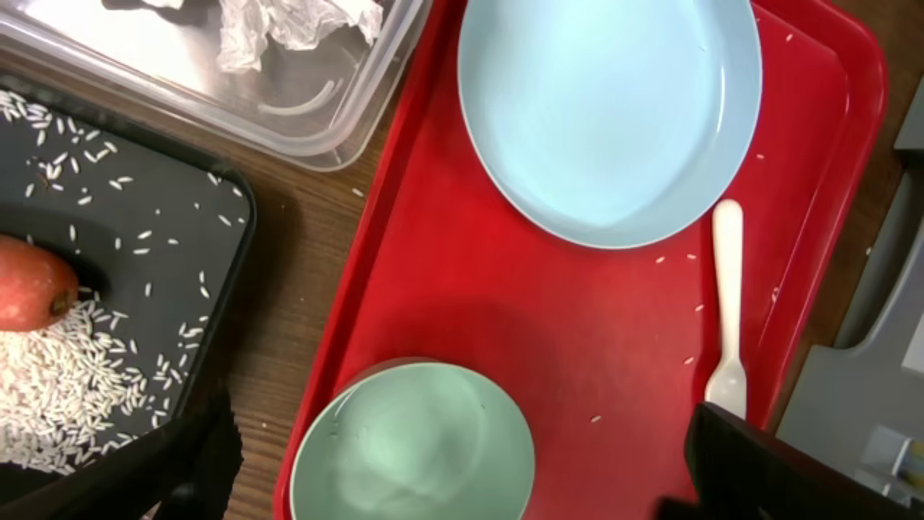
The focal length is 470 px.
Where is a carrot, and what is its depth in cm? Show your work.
Location: (31, 282)
Edge pixels: (39, 247), (39, 328)
Apparent size = 328 − 247 = 81 px
True size ≈ 3.5 cm
Depth = focal length × true size / apparent size = 470 × 3.5 / 81 = 20.3 cm
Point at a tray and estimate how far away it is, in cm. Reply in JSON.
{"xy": [578, 419], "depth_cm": 29.7}
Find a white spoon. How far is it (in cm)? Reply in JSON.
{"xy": [726, 312], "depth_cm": 30.6}
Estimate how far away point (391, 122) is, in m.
0.248
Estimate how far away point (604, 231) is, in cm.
27.8
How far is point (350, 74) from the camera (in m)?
0.236
